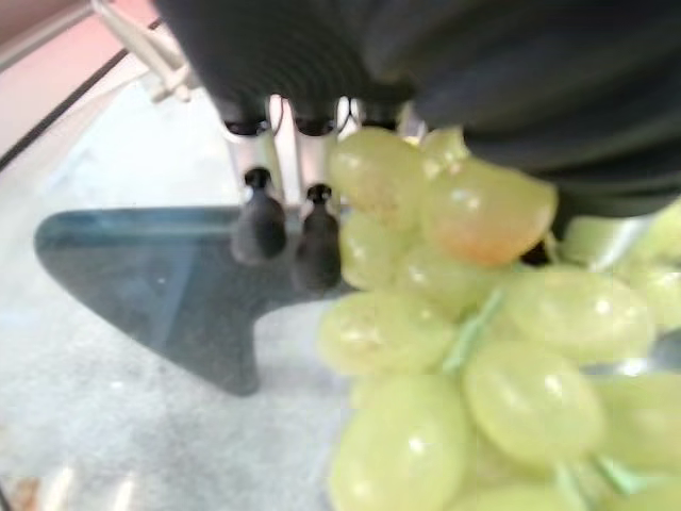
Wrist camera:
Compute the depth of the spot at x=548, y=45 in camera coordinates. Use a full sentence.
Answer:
The spot at x=548, y=45 sits 0.050 metres from the camera.
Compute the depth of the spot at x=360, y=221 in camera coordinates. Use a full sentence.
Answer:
The spot at x=360, y=221 sits 0.095 metres from the camera.
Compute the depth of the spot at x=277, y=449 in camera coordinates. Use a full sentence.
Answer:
The spot at x=277, y=449 sits 0.488 metres from the camera.
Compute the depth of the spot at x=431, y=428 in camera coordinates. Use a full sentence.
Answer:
The spot at x=431, y=428 sits 0.063 metres from the camera.
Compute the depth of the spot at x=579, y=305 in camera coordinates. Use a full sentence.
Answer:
The spot at x=579, y=305 sits 0.065 metres from the camera.
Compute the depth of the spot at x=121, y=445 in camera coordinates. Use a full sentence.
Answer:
The spot at x=121, y=445 sits 0.508 metres from the camera.
